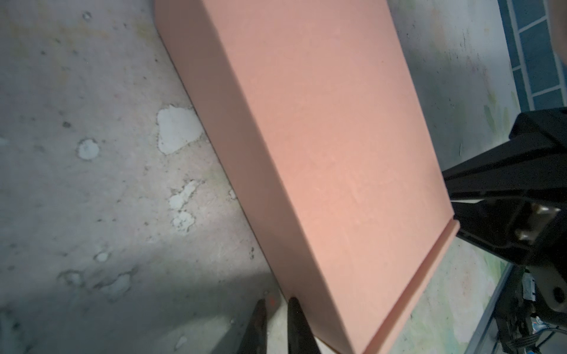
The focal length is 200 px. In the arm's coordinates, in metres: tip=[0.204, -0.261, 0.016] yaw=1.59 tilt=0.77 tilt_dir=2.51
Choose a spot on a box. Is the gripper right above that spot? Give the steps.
Box: pixel (294, 73)
Going straight down, the gripper lands at: (266, 303)
Offset right in the picture ≈ -0.010 m (measured in the arm's xy plane; from this camera angle, the point appears right of the landing spot)
Offset up in the picture ≈ 0.089 m
Picture right, in the arm's axes = (cos(yaw), sin(yaw)) = (cos(1.59), sin(1.59)) = (-0.019, 1.000)
Picture up, in the arm's axes = (-sin(yaw), cos(yaw)) = (-1.000, -0.019)
Move = offset right * picture right + offset up * picture up = -0.010 * (-0.019, 1.000) + 0.089 * (-1.000, -0.019) = (-0.089, -0.012) m
Target = tip + move = (0.204, -0.261) + (-0.089, -0.012) = (0.115, -0.273) m
Distance to move = sqrt((-0.089)^2 + (-0.012)^2) = 0.090 m
Lined up (within 0.02 m)? 0.090 >= 0.02, so no
